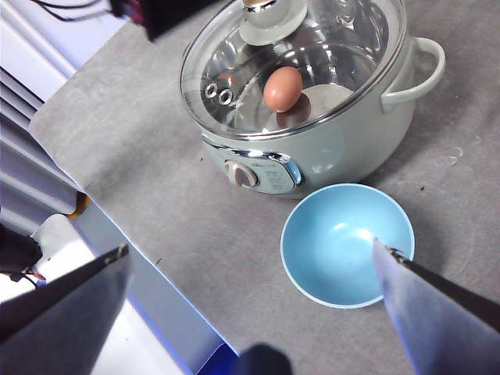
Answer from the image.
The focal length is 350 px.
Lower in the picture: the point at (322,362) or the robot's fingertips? The point at (322,362).
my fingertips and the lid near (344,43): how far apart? 36.0 cm.
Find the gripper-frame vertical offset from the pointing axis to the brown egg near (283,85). 3.4 cm up.
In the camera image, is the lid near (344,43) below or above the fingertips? Above.
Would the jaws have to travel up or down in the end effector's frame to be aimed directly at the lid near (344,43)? Up.
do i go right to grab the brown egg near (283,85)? Yes.
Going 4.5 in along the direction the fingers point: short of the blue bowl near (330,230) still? Yes.
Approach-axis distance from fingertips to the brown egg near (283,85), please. 30.5 cm.
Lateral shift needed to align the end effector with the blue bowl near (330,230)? 8.0 cm to the right.
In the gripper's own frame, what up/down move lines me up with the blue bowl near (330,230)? 10.6 cm down.
